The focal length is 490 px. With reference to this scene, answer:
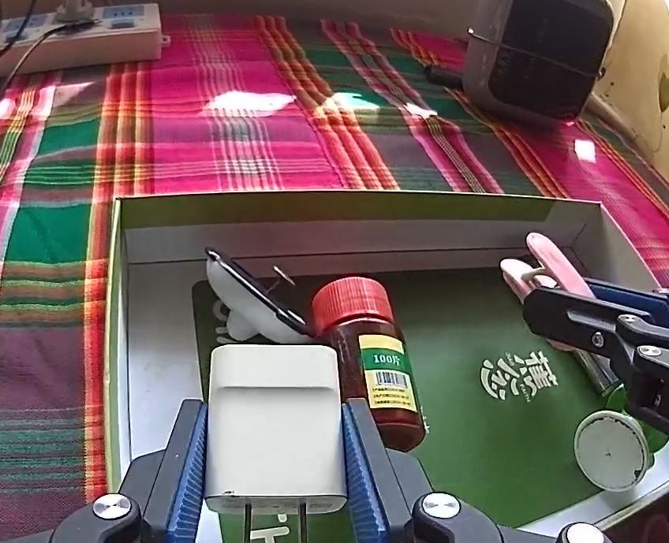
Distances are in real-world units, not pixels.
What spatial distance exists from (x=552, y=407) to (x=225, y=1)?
1.522 feet

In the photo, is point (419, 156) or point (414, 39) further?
point (414, 39)

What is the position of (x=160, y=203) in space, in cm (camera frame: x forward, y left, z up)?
(16.8, 6.3, 2.5)

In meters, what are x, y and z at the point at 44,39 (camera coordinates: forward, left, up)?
(0.276, 0.203, 0.172)

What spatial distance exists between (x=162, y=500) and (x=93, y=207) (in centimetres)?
16.9

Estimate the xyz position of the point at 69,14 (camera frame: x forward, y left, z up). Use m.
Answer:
(0.299, 0.198, 0.205)

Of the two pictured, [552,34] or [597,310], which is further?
[552,34]

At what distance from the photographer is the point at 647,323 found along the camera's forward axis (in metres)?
0.14

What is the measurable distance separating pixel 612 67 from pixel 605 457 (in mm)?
583

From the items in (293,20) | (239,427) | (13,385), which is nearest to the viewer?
(239,427)

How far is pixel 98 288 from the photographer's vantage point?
174 mm

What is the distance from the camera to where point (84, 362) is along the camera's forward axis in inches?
6.01

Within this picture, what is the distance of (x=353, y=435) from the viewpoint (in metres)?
0.10

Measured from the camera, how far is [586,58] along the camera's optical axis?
330mm

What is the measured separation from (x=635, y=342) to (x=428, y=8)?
1.587 ft

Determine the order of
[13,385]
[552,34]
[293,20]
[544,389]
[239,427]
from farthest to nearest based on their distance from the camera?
1. [293,20]
2. [552,34]
3. [544,389]
4. [13,385]
5. [239,427]

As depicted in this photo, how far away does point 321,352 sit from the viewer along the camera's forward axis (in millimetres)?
120

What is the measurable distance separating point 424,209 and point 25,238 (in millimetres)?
175

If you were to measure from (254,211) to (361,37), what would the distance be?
1.091 feet

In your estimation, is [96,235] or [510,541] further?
[96,235]

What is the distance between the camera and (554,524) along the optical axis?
0.15 meters

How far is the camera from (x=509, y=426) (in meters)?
0.17

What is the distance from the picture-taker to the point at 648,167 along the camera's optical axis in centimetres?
41.4
